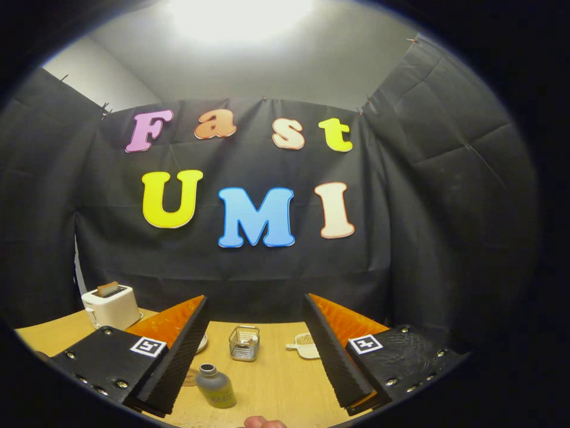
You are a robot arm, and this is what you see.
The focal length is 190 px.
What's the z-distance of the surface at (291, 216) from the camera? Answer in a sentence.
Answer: Measured from the camera, the surface at (291, 216) is 32.5 inches away.
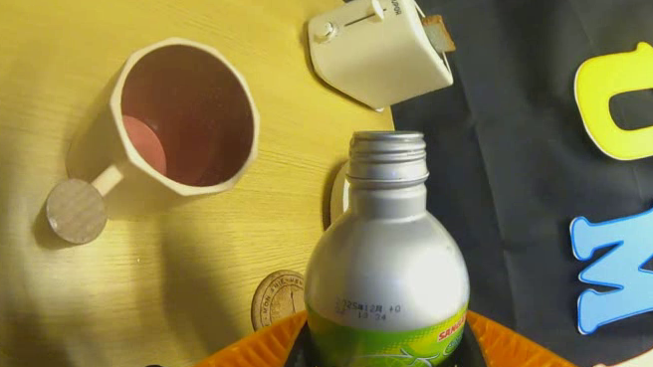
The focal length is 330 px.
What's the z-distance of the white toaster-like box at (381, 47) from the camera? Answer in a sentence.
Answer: Measured from the camera, the white toaster-like box at (381, 47) is 14.2 inches away.
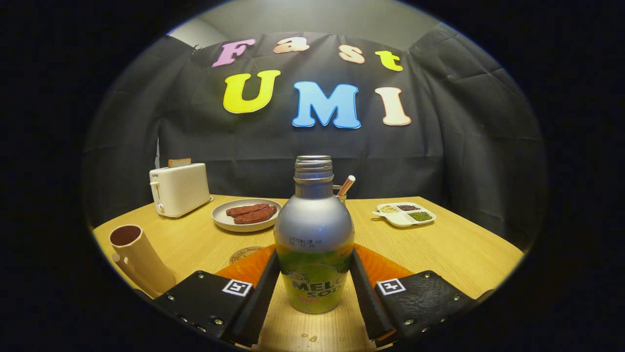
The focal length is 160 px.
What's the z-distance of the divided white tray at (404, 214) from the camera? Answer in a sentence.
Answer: Measured from the camera, the divided white tray at (404, 214) is 15.6 inches away.
